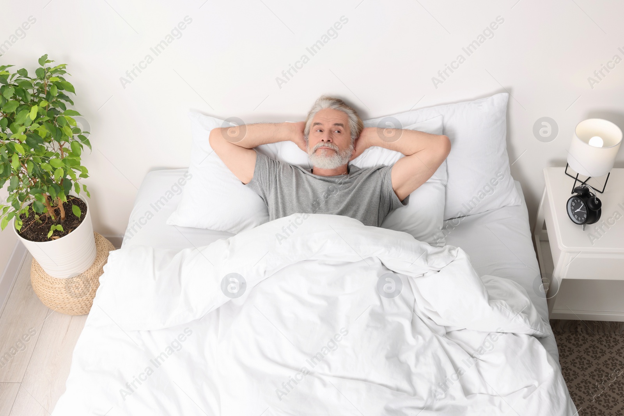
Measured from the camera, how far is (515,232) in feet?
5.95

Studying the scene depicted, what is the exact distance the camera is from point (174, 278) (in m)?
1.46

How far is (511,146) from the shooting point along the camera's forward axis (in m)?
1.96

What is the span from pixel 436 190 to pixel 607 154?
0.57 meters

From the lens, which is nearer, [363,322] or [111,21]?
[363,322]

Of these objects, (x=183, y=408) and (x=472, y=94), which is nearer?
(x=183, y=408)

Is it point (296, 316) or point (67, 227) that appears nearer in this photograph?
point (296, 316)

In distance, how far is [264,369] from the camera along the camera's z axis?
1270 mm

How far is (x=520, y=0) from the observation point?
1.59 meters

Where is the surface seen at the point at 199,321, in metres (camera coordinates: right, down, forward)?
(-0.35, 0.35, 1.44)

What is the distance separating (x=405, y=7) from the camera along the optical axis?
162cm

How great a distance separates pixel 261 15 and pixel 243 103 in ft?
1.22

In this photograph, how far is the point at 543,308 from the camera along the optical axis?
1.58 m

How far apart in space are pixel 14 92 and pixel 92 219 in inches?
34.5

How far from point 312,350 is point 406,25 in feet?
3.81

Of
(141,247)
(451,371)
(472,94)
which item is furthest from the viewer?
(472,94)

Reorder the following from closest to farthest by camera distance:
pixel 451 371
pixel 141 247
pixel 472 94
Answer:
pixel 451 371 → pixel 141 247 → pixel 472 94

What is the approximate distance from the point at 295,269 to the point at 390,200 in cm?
56

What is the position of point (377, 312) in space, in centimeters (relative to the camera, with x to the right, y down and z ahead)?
(19, 30, 134)

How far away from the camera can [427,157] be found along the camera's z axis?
1.71 meters

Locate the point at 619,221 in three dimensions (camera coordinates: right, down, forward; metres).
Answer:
(1.10, 0.05, 1.68)

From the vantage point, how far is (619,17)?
1610 mm

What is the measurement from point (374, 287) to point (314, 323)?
204 millimetres
